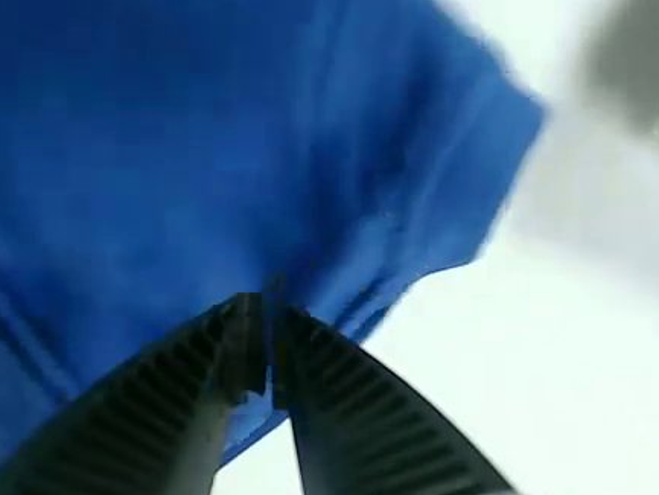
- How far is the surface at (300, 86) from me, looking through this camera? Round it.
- It's roughly 18 cm from the lens.
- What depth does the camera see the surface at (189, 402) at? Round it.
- Depth: 10 cm.
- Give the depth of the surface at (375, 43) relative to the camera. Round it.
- Approximately 18 cm.
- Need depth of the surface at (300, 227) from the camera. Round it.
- 19 cm from the camera.
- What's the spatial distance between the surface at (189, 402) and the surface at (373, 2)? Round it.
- Roughly 12 cm in a straight line.
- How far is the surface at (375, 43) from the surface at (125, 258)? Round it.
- Looks like 9 cm.
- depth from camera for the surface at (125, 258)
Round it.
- It's roughly 18 cm from the lens.
